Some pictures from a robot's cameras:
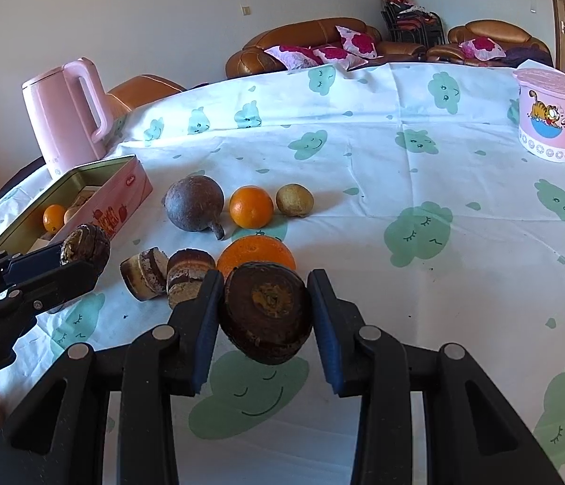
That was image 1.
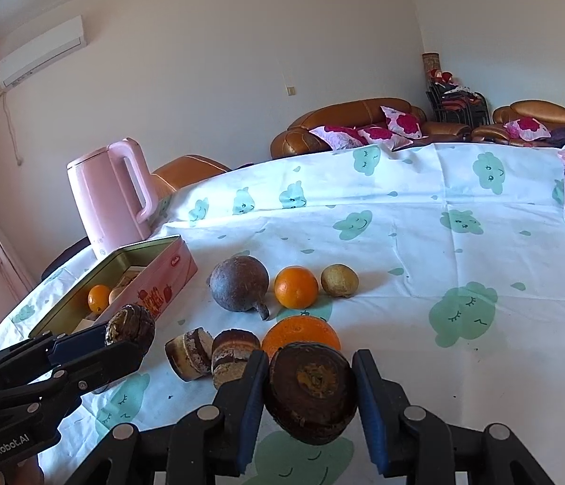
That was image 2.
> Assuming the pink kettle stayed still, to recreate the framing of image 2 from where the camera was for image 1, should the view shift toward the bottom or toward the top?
toward the top
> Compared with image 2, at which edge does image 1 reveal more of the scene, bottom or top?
bottom
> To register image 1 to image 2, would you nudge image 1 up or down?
down
